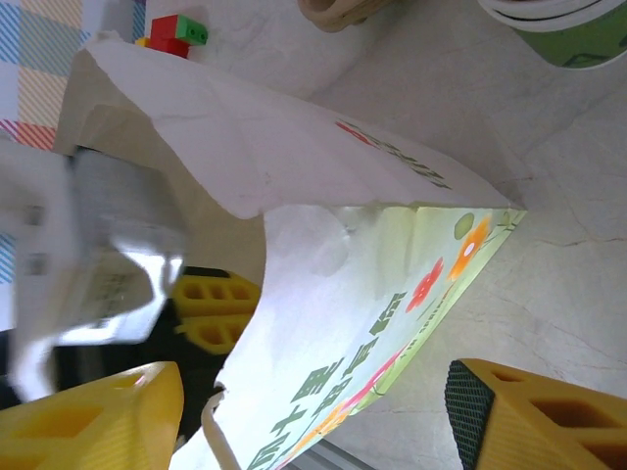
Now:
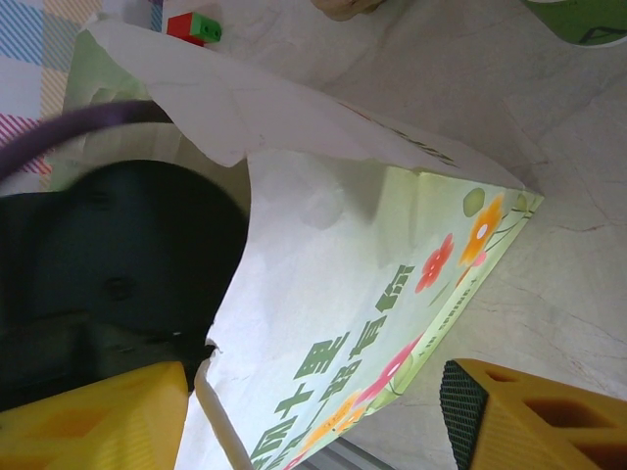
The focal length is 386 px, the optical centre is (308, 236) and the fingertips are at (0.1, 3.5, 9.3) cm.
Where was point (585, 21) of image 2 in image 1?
[570, 48]
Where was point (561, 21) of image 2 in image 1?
[547, 46]
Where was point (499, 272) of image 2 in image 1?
[485, 284]
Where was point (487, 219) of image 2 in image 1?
[474, 238]
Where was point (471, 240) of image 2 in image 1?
[459, 258]
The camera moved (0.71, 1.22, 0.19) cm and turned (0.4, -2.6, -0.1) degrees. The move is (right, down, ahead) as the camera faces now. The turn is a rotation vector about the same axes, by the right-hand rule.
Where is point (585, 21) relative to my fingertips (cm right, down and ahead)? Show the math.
Match in image 1: (570, 48)
Lens distortion: small
Corrected for the turn = (570, 48) rotated by (-0.4, 2.6, 0.1) degrees = (596, 46)
Shift in y = 46 - 21 = 25 px
Pixels from centre = 46 - 236 = -190 px
Depth = (focal length * move down - pixels from centre * move ahead) / shift = (386 * 1.22 - (-190) * 0.19) / 25 = (470.92 - (-36.1)) / 25 = 507.02 / 25 = 20.3 cm
Right of the camera ~ 14.7 cm
Down from the camera ~ -11.4 cm
From the fingertips = (right, down, depth) - fingertips = (14.7, -11.4, 20.3) - (0.1, 3.5, 9.3) = (14.6, -14.9, 11.0) cm
Between the fingers? no
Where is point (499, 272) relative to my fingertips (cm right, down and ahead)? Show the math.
Match in image 1: (485, 284)
Lens distortion: small
Corrected for the turn = (485, 284) rotated by (-0.4, 2.6, 0.1) degrees = (507, 288)
Shift in y = 288 - 272 = 16 px
Pixels from centre = 288 - 236 = 52 px
Depth = (focal length * move down - pixels from centre * move ahead) / shift = (386 * 1.22 - 52 * 0.19) / 16 = (470.92 - 9.88) / 16 = 461.04 / 16 = 28.8 cm
Right of the camera = (x - centre x) * depth / focal length = (499 - 308) * 28.8 / 386 = 14.3 cm
Down from the camera = (y - centre y) * depth / focal length = (272 - 236) * 28.8 / 386 = 2.7 cm
From the fingertips = (right, down, depth) - fingertips = (14.3, 2.7, 28.8) - (0.1, 3.5, 9.3) = (14.2, -0.8, 19.5) cm
Between the fingers? no
